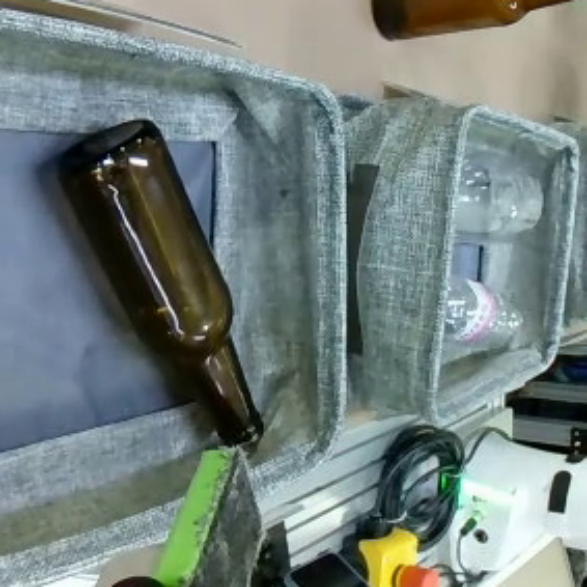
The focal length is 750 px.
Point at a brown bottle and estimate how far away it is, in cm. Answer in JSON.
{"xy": [121, 181], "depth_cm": 34.9}
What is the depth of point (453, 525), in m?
0.973
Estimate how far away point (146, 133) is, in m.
0.359
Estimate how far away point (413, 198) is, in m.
0.473
